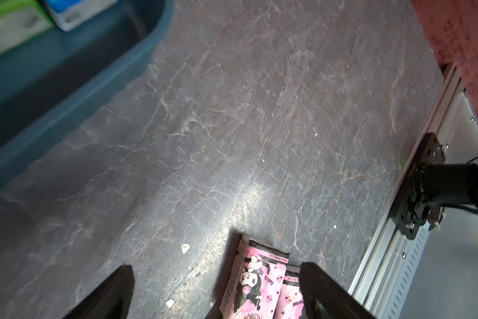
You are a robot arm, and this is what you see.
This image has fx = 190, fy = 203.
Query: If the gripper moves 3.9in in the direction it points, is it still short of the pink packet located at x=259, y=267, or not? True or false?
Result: False.
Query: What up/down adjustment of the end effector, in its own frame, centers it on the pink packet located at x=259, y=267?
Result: 3.1in down.
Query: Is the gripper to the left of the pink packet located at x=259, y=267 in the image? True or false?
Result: True.
